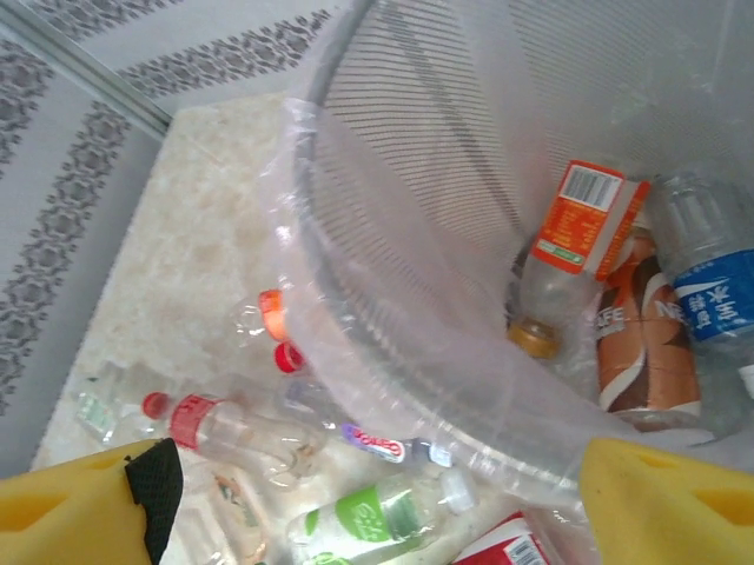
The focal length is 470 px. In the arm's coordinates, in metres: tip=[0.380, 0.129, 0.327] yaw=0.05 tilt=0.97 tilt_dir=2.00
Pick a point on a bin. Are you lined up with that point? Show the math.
Bin: pixel (352, 154)
Spot straight below the gripper: (448, 469)
Error right in the image ≈ -0.039 m
Error up in the image ≈ 0.131 m
Image right, in the arm's axes = (cos(yaw), sin(yaw)) = (cos(0.05), sin(0.05)) = (0.999, 0.050)
Image up, in the arm's axes = (-sin(yaw), cos(yaw)) = (-0.050, 0.999)
Move = error right · image right + error up · image up = -0.039 · (0.999, 0.050) + 0.131 · (-0.050, 0.999) = (-0.046, 0.129) m
New position = tip + move = (0.380, 0.129) + (-0.046, 0.129) = (0.334, 0.258) m
Distance to move = √((-0.046)² + 0.129²) = 0.137 m
Lined up (within 0.02 m)? 0.137 ≥ 0.02, so no
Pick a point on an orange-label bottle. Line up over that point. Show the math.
Orange-label bottle: pixel (573, 241)
Spot straight below the gripper: (448, 469)
Error right in the image ≈ 0.033 m
Error up in the image ≈ 0.159 m
Image right, in the arm's axes = (cos(yaw), sin(yaw)) = (cos(0.05), sin(0.05)) = (0.999, 0.050)
Image up, in the arm's axes = (-sin(yaw), cos(yaw)) = (-0.050, 0.999)
Move = error right · image right + error up · image up = 0.033 · (0.999, 0.050) + 0.159 · (-0.050, 0.999) = (0.025, 0.160) m
New position = tip + move = (0.380, 0.129) + (0.025, 0.160) = (0.405, 0.289) m
Distance to move = √(0.025² + 0.160²) = 0.162 m
Lined up already (within 0.02 m)? 0.162 ≥ 0.02, so no
